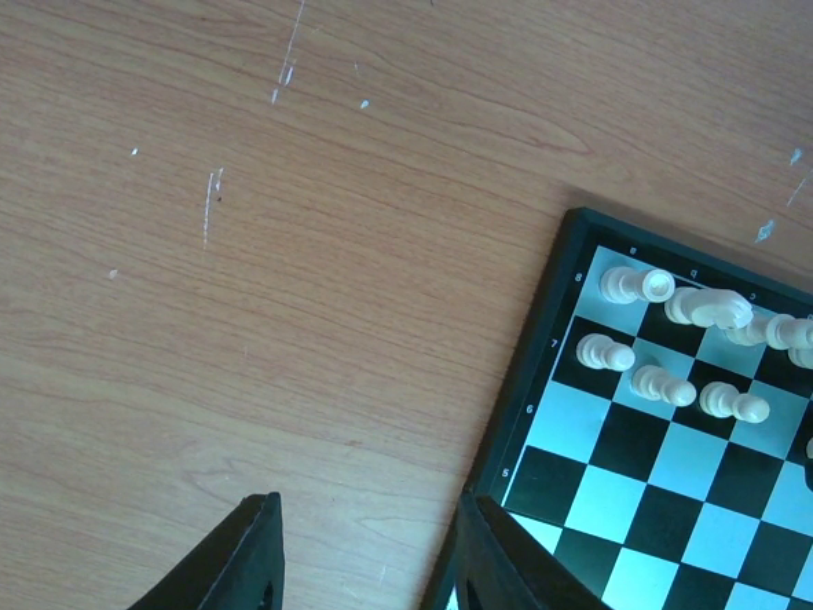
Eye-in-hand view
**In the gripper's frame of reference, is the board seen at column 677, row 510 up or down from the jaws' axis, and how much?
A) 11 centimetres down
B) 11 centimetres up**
A)

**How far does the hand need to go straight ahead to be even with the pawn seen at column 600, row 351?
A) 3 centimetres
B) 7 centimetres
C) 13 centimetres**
C)

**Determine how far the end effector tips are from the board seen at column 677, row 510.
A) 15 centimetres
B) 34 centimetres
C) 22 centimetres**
C)

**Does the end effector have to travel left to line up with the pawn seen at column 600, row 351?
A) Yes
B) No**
B)

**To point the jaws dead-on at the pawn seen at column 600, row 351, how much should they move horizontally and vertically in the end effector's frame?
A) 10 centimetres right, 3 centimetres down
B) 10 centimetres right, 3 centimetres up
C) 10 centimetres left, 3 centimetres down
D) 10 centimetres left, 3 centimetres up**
A)

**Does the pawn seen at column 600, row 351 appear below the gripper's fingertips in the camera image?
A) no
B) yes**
A)

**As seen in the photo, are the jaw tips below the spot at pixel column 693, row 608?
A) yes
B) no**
B)

